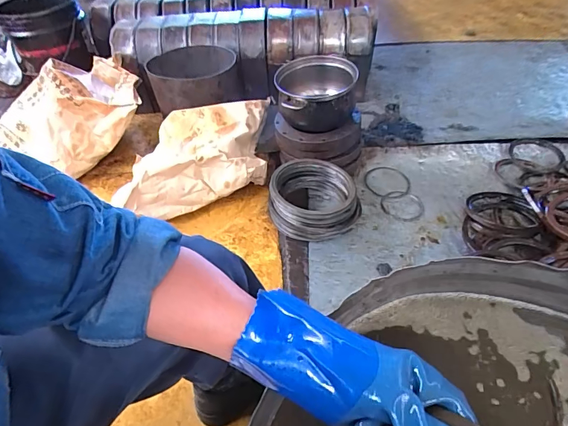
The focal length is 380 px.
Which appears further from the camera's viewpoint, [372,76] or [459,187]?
[372,76]

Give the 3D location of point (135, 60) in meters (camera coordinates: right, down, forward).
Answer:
(-0.546, -0.561, 1.411)

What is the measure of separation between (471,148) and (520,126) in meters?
0.35

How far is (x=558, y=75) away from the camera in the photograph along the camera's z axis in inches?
66.95

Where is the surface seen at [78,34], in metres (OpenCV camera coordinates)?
(-0.842, -0.733, 1.576)

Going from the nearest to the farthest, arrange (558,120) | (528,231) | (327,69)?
(528,231), (327,69), (558,120)

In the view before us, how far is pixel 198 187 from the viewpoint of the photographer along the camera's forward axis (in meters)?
1.03

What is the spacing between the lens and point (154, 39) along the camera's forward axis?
1404mm

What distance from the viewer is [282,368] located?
320mm

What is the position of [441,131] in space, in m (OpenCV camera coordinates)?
(0.553, -0.287, 1.349)

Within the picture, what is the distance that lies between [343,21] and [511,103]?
2.448 feet

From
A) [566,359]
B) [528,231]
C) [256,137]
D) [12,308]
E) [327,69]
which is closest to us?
[12,308]

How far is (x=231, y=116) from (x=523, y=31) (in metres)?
1.99

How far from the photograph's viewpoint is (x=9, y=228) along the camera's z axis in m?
0.23

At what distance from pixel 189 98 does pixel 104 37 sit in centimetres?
82.3

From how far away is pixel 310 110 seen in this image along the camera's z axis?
987 millimetres

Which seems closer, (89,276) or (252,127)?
(89,276)

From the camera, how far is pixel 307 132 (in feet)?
3.41

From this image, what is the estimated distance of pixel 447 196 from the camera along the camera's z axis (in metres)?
1.11

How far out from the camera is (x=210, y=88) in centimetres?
112.5

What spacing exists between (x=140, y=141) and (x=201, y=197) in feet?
1.60

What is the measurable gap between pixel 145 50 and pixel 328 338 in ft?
4.58

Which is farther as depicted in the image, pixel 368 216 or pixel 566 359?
pixel 368 216
